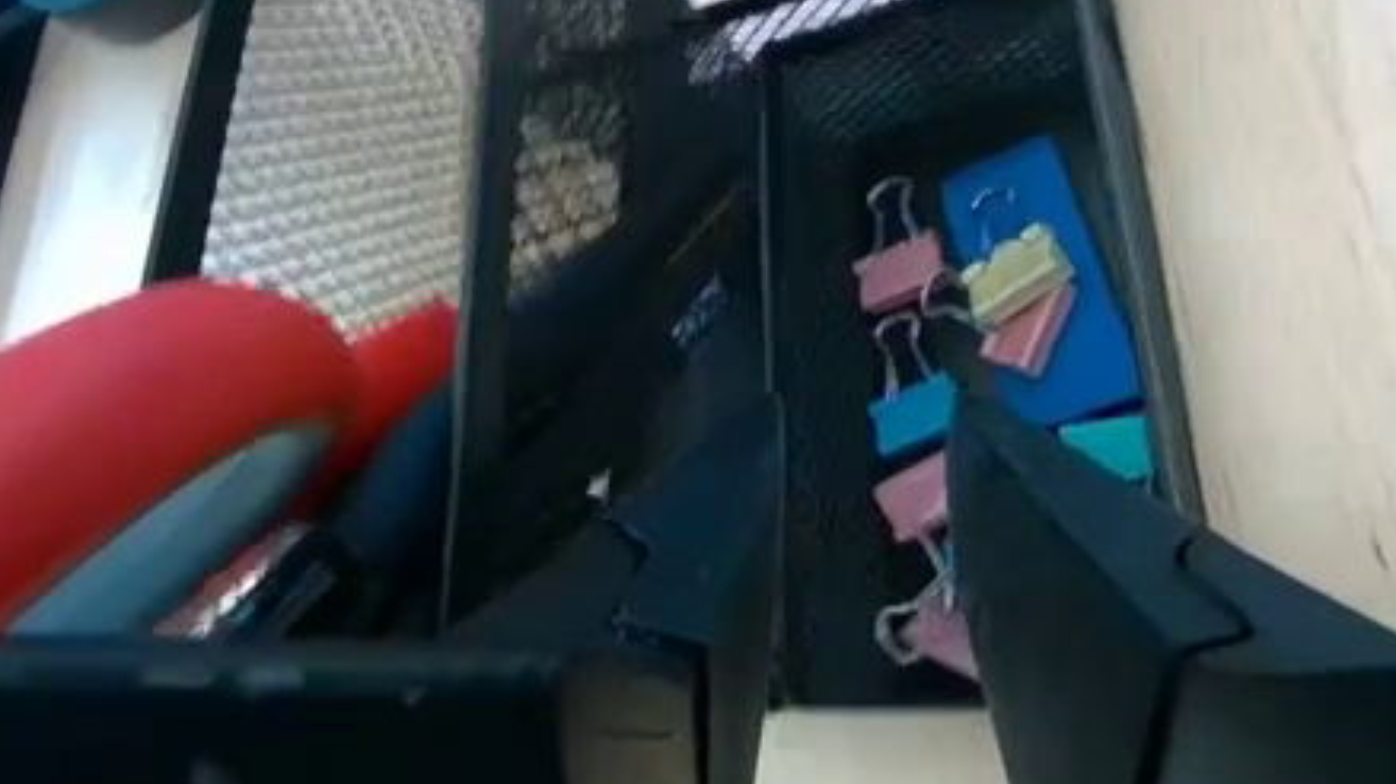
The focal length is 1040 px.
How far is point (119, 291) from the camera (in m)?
0.326
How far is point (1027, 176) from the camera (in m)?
0.179
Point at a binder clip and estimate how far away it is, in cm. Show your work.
Location: (909, 412)
Opposite edges: (873, 332), (928, 441)
Apparent span = sqrt((928 - 873)^2 + (441 - 332)^2) = 122 px
Physical span ≈ 2.2 cm
Distance = focal length * physical span / apparent span = 1040 * 2.2 / 122 = 18.8 cm
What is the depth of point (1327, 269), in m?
0.156
